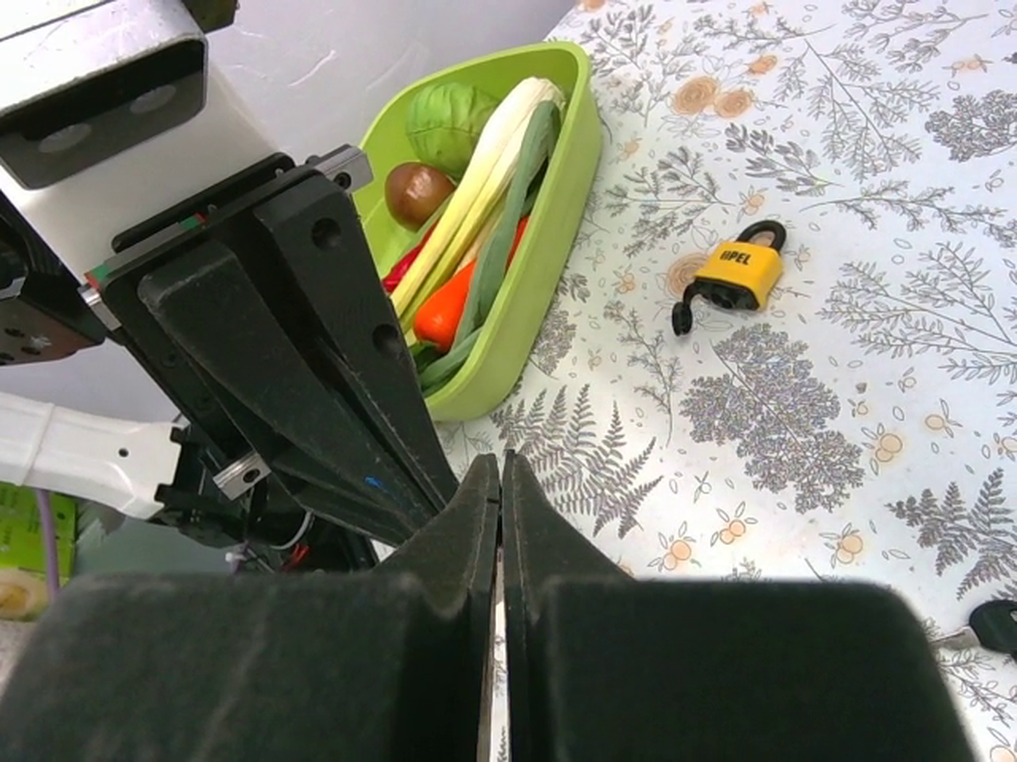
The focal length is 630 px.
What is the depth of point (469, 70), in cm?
59.1
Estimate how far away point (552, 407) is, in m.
0.480
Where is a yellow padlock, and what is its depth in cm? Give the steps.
Pixel: (742, 269)
Endpoints: (706, 262), (764, 307)
Size in pixels = √((764 − 706)² + (307 − 262)²) = 73 px
Real size ≈ 4.8 cm
Depth = focal length × real size / size in pixels = 630 × 4.8 / 73 = 41.4 cm
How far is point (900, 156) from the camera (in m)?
0.404
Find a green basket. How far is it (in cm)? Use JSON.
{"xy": [493, 369], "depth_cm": 46.1}
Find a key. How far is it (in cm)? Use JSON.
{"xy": [990, 627], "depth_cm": 28.2}
